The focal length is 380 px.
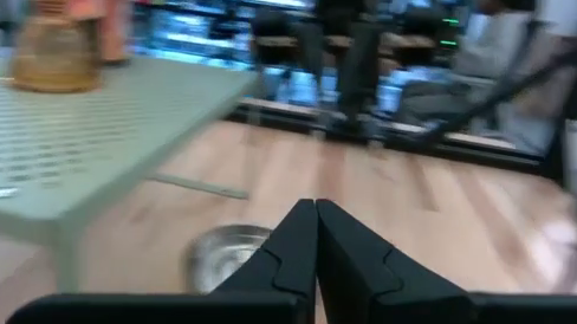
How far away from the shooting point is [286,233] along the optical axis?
0.270 feet

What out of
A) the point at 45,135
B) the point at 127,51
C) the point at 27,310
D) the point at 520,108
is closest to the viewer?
the point at 27,310

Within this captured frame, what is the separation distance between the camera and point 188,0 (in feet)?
11.296

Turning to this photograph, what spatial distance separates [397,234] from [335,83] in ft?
0.647

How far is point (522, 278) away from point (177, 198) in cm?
38.4

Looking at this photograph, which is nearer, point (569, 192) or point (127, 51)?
point (127, 51)

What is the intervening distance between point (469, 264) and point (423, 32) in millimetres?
246

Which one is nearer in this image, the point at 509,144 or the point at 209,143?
the point at 209,143

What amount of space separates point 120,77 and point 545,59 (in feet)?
2.144

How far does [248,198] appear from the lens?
476 millimetres

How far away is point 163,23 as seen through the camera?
11.618 feet

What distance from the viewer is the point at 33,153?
0.179 metres

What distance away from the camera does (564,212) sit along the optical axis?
1.852ft

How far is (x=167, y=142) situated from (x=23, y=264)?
211 millimetres

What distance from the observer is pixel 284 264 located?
2.67 inches

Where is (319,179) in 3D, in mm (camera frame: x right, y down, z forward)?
(45, 24, 555)

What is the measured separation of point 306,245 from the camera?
7.6 centimetres

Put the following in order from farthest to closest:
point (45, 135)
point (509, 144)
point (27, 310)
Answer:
point (509, 144)
point (45, 135)
point (27, 310)

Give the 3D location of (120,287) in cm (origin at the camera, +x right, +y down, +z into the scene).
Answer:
(-13.8, 10.3, 31.1)

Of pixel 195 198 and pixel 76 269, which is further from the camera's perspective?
pixel 195 198

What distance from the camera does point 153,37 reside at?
3601 mm

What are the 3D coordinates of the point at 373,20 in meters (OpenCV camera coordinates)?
(0.079, -0.133, 0.357)

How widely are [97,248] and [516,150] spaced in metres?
0.738
